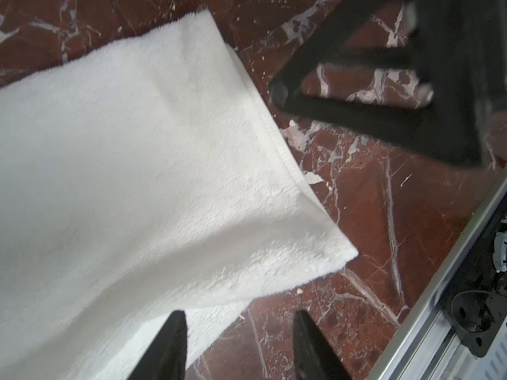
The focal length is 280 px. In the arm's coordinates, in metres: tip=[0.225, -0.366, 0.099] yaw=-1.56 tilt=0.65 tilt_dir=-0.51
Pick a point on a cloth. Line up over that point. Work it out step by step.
Cloth: at (97, 199)
Where the gripper would land: (198, 280)
Offset right in the image ≈ -0.053 m
Offset up in the image ≈ 0.041 m
Image right, in the arm's axes = (cos(yaw), sin(yaw)) = (cos(-1.56), sin(-1.56)) = (0.011, -1.000)
Image up, in the arm's axes = (-sin(yaw), cos(yaw)) = (1.000, 0.011)
Move = offset right · image right + offset up · image up = -0.053 · (0.011, -1.000) + 0.041 · (1.000, 0.011) = (0.040, 0.053) m
Target = tip + move = (0.225, -0.366) + (0.040, 0.053) = (0.265, -0.313) m
Length of the move = √(0.040² + 0.053²) = 0.066 m
Lined up already (within 0.02 m)? 0.066 ≥ 0.02, so no
